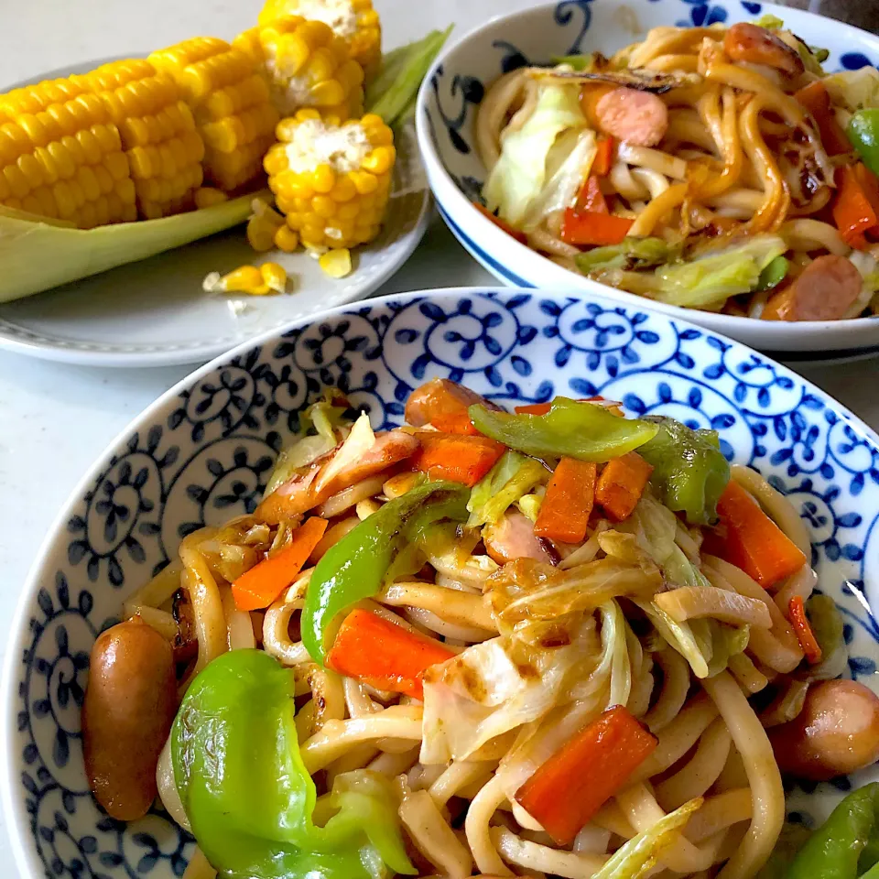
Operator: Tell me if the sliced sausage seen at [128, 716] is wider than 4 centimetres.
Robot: no
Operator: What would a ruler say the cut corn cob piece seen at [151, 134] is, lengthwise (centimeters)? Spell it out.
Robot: five centimetres
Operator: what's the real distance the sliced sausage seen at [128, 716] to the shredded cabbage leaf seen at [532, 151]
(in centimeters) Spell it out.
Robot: twenty-two centimetres
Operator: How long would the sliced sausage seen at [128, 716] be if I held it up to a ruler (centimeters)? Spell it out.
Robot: four centimetres
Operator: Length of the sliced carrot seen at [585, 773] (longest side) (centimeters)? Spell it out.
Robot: three centimetres
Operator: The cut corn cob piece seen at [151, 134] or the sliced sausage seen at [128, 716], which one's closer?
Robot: the sliced sausage
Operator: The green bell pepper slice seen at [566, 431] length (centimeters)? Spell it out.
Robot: four centimetres
